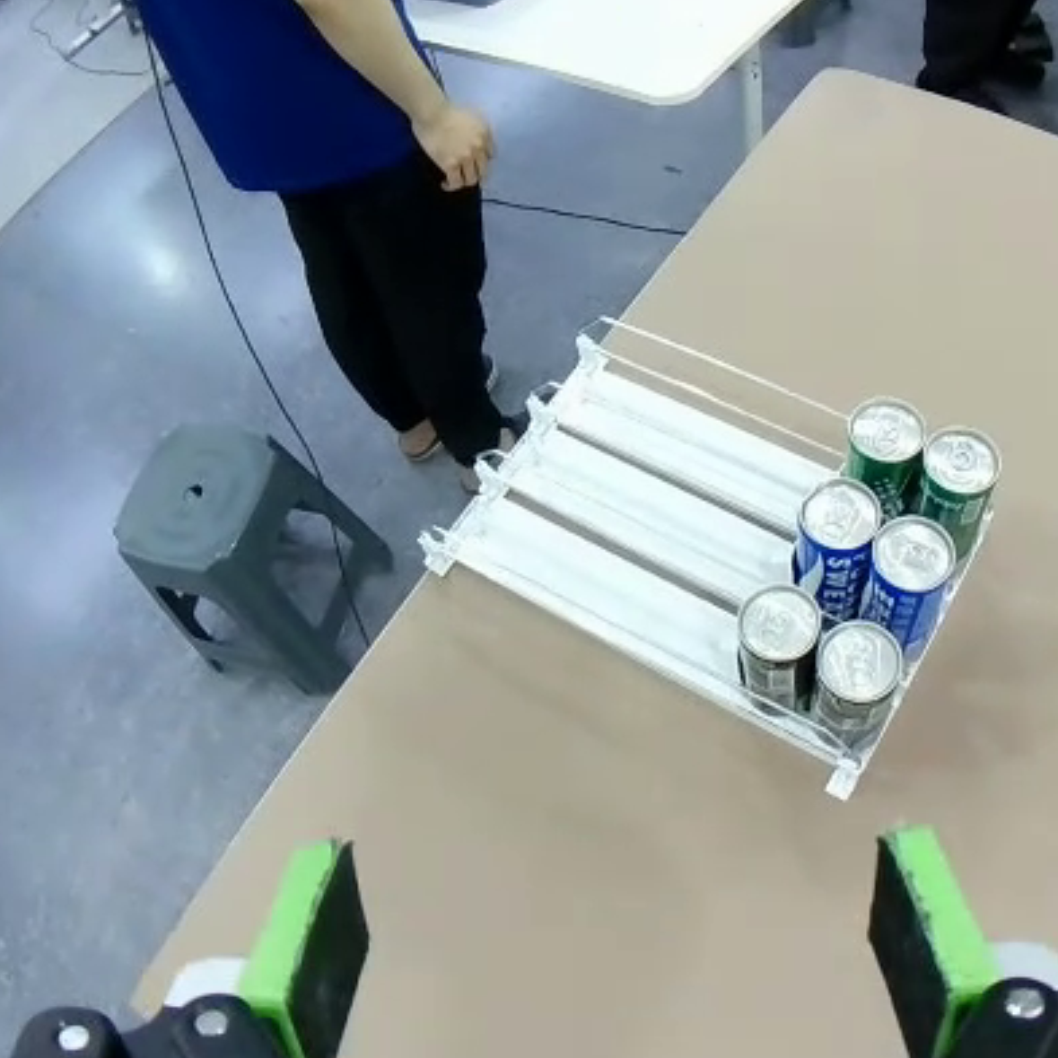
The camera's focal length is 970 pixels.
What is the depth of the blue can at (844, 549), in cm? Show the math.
Actual size ≈ 4.7 cm
Edge pixels: (797, 539), (870, 556)
Size in pixels = sqrt((870 - 797)^2 + (556 - 539)^2) = 75 px
Distance from the camera = focal length * actual size / size in pixels = 970 * 4.7 / 75 = 60.8 cm
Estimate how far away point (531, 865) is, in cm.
66.1
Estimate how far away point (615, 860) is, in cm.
65.6
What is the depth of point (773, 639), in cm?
58.4
